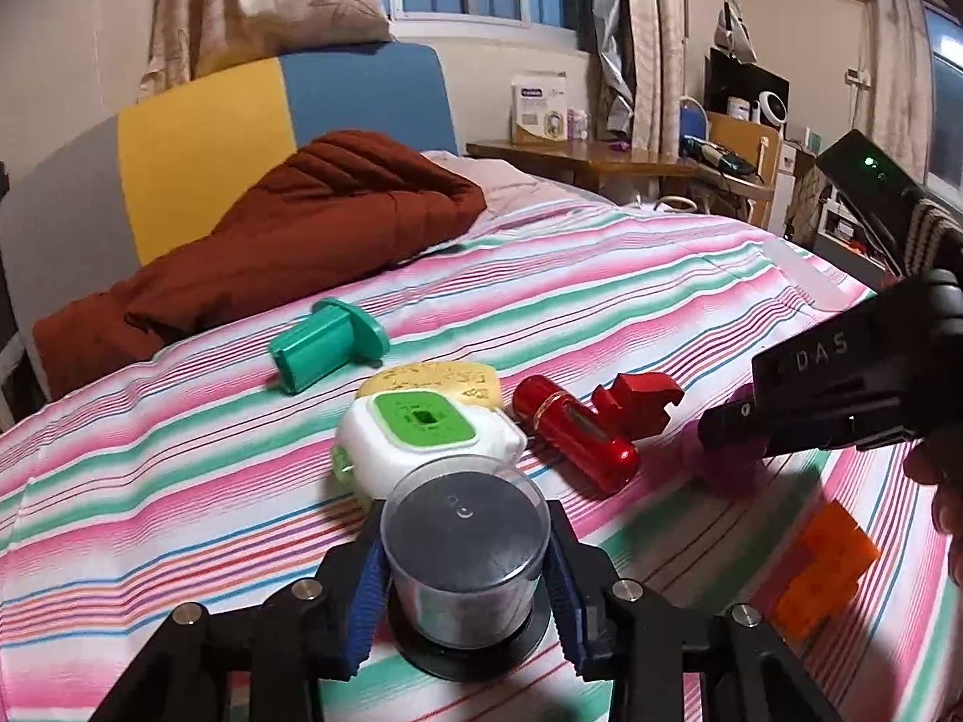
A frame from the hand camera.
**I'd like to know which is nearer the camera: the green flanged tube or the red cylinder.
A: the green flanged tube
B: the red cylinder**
B

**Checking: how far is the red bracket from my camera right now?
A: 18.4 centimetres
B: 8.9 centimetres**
A

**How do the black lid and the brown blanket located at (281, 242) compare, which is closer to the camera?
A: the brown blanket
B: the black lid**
B

